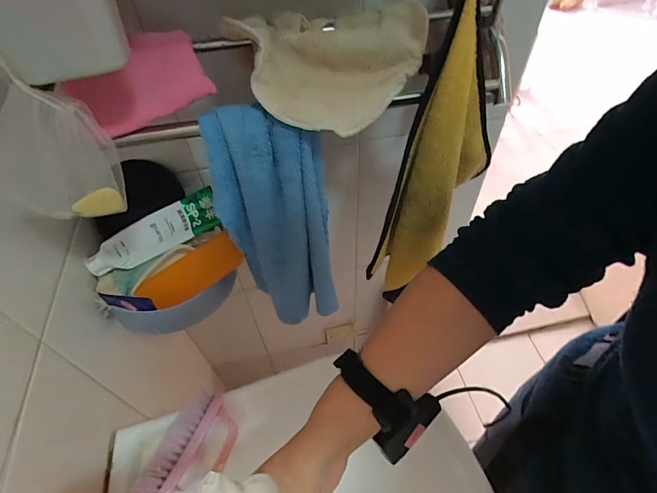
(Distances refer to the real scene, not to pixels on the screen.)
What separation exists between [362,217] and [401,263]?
22.3 cm

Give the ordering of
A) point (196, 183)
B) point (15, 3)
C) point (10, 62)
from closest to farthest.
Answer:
point (15, 3), point (10, 62), point (196, 183)

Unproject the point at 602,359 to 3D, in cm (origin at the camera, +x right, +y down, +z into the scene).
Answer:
(24.6, 10.2, 33.8)

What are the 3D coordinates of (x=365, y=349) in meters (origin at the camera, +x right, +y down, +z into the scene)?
(0.032, 0.088, 0.324)

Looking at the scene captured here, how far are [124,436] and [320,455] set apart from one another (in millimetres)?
316

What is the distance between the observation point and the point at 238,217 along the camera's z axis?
437 mm

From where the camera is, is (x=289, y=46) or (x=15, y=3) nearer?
(x=15, y=3)

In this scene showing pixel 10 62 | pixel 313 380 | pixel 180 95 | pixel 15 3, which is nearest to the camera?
pixel 15 3

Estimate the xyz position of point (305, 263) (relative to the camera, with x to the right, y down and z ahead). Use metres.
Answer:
(-0.031, 0.023, 0.523)

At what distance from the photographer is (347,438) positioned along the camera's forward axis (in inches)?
12.32

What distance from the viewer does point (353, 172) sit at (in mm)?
658

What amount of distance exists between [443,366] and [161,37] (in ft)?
1.28

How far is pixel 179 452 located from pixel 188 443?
1.2 centimetres

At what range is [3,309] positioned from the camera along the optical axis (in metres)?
0.35

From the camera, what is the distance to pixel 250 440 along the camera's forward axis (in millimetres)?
493

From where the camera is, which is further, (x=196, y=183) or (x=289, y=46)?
(x=196, y=183)

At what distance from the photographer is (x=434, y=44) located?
437 mm

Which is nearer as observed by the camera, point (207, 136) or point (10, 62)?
point (10, 62)

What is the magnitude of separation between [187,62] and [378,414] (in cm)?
35.5

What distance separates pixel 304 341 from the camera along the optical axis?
1.07 metres

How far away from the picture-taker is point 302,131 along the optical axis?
37.7 centimetres

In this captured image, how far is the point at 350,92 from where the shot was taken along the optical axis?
0.39 meters

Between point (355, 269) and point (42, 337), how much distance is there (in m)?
0.57
